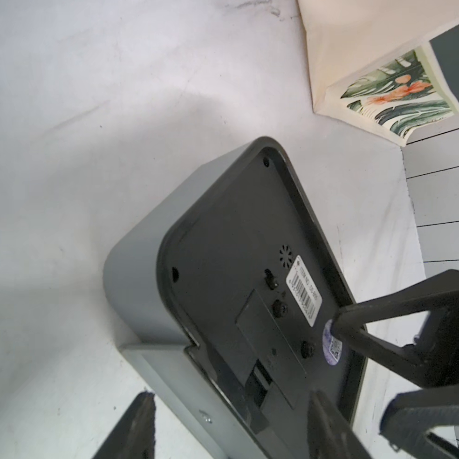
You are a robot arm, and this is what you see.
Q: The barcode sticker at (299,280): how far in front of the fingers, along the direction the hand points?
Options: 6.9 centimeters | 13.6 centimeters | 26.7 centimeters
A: 6.9 centimeters
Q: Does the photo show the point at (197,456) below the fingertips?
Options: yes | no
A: yes
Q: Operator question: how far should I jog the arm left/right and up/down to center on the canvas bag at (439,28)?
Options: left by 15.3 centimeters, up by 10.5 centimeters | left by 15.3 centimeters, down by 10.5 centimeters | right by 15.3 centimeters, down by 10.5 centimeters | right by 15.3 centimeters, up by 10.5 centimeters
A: right by 15.3 centimeters, up by 10.5 centimeters
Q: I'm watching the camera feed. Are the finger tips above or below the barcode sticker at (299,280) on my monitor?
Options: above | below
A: below
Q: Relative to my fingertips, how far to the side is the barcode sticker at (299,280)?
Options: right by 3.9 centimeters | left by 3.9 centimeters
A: right by 3.9 centimeters
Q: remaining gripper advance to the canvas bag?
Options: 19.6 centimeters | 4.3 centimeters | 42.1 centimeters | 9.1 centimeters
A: 19.6 centimeters
